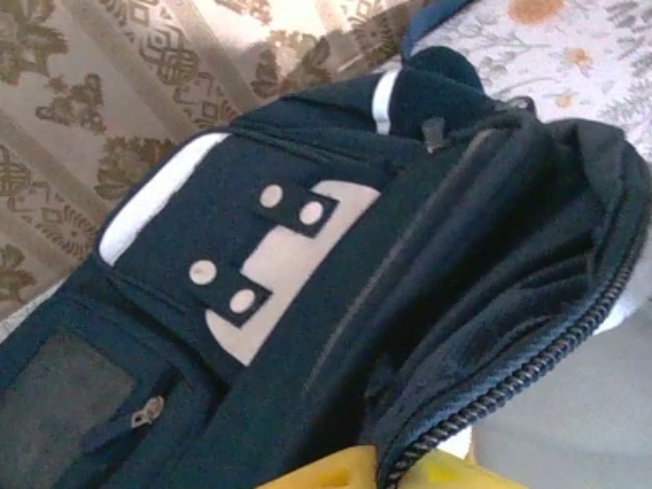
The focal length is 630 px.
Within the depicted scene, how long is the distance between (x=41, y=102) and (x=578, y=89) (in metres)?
0.36

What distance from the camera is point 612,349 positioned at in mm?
288

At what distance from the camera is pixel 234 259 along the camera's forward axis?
1.147 feet

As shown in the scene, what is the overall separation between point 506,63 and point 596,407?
26.3 cm

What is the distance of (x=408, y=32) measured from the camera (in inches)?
19.30

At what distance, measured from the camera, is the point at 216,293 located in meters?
0.34

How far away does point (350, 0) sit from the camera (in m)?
0.47

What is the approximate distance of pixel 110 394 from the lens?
1.084ft

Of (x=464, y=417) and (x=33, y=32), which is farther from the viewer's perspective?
(x=33, y=32)

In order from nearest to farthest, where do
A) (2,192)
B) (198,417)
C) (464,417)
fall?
(464,417) → (198,417) → (2,192)

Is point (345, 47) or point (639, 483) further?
point (345, 47)

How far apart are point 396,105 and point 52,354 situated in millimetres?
242

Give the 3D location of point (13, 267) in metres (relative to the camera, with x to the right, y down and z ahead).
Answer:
(-0.238, 0.018, 0.499)

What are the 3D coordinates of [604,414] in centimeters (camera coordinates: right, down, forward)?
(12.6, 7.7, 27.4)

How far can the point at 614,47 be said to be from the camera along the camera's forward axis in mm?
411

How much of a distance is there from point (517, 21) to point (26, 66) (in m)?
0.34

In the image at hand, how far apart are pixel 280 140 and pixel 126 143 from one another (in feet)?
0.48

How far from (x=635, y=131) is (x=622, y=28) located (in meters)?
0.10

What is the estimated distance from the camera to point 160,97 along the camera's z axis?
1.511 feet

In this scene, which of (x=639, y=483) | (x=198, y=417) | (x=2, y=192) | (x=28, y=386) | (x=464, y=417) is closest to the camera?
(x=464, y=417)

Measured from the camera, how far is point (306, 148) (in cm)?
37.4

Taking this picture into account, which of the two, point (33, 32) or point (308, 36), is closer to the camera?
point (33, 32)

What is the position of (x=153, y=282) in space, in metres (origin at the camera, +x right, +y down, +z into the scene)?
(-0.097, 0.022, 0.364)
